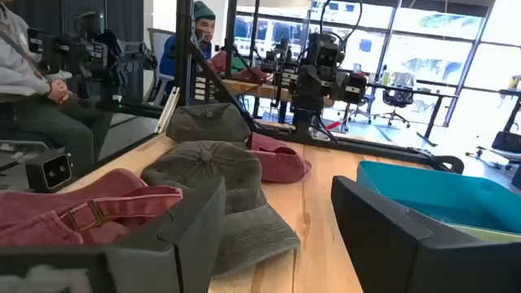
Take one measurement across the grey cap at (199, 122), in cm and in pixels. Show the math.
Physical span ≈ 18.7 cm
Edges: (171, 120), (247, 126)
Span in the image = √((247 − 171)² + (126 − 120)²) = 76 px
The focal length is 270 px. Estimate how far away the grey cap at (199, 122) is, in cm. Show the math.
Depth = focal length × physical span / span in the image = 270 × 18.7 / 76 = 66.4 cm
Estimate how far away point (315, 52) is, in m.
0.585
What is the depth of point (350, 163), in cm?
66.0
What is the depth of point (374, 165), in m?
0.511
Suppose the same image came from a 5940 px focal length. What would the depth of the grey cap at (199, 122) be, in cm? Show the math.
Depth = focal length × physical span / span in the image = 5940 × 18.7 / 76 = 1461.6 cm
